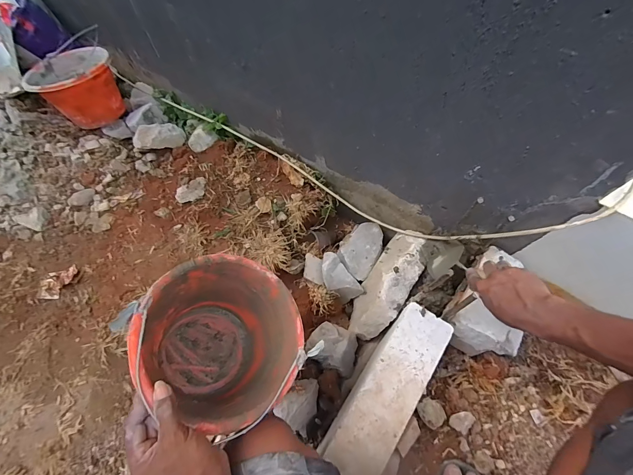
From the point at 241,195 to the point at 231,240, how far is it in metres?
0.137

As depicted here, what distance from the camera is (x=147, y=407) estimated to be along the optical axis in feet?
1.227

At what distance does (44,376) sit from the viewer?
2.460 ft

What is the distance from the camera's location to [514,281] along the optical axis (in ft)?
1.574

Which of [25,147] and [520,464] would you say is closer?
[520,464]

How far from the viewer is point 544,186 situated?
513 mm

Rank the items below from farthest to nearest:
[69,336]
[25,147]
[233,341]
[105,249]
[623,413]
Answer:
[25,147]
[105,249]
[69,336]
[233,341]
[623,413]

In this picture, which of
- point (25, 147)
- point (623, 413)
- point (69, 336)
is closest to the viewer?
point (623, 413)

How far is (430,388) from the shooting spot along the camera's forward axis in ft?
2.372

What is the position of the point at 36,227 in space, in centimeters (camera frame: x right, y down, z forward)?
(-83.0, -2.8, 92.5)

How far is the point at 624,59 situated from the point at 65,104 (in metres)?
1.260

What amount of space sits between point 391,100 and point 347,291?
1.556 feet

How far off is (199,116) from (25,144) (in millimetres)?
589

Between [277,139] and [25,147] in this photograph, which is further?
[25,147]

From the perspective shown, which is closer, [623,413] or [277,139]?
[623,413]

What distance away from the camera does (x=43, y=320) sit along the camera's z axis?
81.2 cm

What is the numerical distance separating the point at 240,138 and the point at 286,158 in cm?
17.0

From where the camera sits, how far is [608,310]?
2.095ft

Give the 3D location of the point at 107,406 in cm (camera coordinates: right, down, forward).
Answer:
(-48.5, 39.2, 72.3)

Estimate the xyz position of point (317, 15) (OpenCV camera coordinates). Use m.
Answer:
(0.001, -0.368, 0.517)

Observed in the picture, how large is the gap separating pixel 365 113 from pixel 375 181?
188mm

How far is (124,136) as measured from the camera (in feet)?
3.379

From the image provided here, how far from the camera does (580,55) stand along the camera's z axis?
1.169 ft
